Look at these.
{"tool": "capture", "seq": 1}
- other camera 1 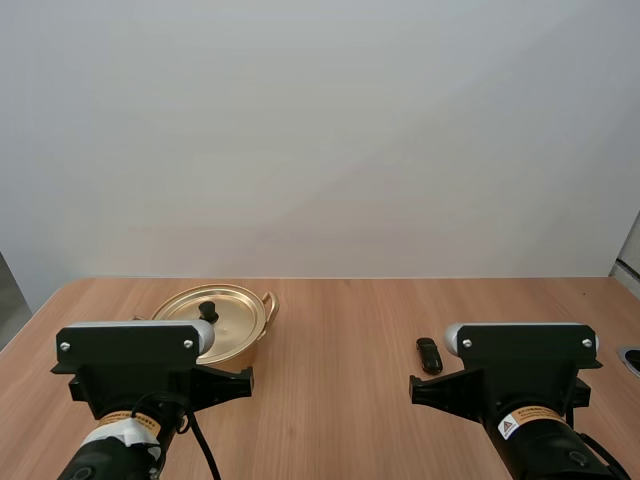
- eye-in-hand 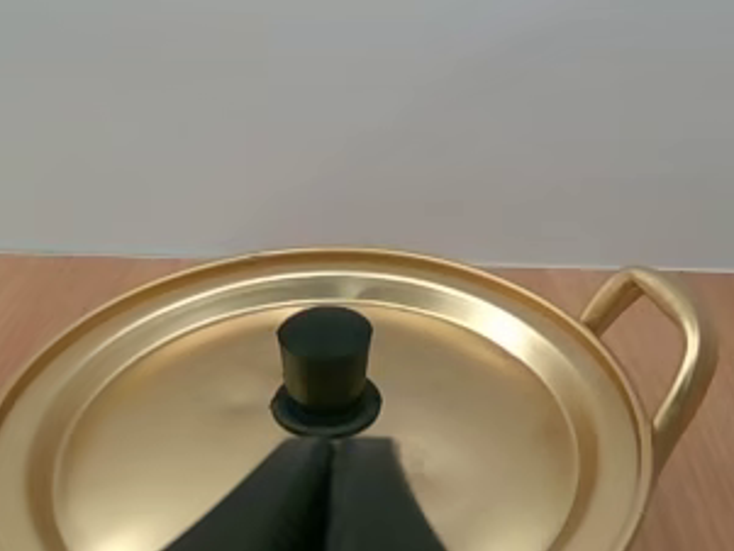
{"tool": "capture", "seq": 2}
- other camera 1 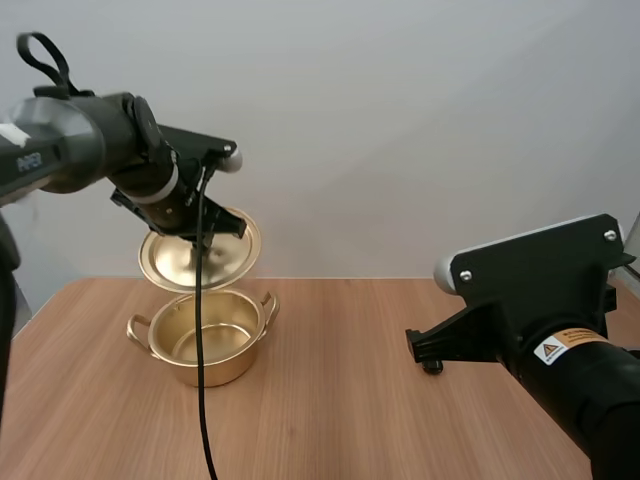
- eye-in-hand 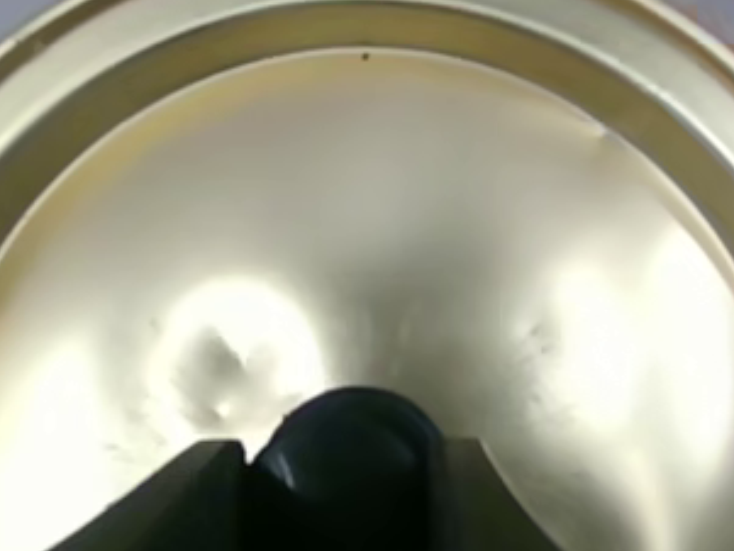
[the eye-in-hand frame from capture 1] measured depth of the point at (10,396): 25.7 cm
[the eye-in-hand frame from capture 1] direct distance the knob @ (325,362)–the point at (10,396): 8.9 cm
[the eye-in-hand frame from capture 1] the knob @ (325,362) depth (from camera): 22.7 cm
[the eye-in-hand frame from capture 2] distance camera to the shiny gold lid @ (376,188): 15.3 cm
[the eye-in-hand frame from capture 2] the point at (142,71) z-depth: 15.5 cm
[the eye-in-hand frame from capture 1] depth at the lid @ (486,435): 24.9 cm
